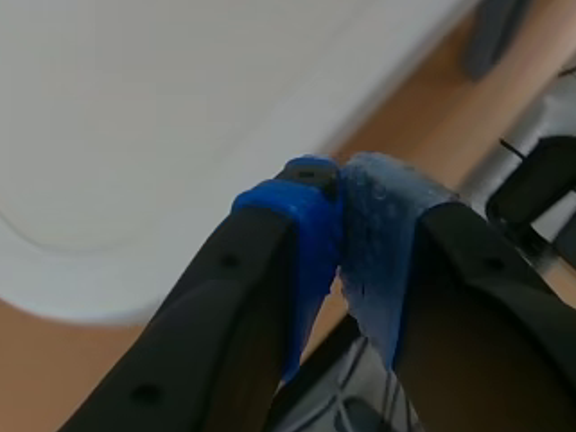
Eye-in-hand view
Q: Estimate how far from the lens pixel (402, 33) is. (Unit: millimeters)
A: 251
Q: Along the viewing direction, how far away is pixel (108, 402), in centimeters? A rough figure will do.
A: 7
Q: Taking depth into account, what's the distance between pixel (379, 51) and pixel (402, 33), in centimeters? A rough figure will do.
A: 1
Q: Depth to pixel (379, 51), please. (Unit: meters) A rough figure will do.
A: 0.25
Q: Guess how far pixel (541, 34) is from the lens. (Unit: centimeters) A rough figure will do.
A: 48
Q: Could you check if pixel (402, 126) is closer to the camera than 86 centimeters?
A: Yes
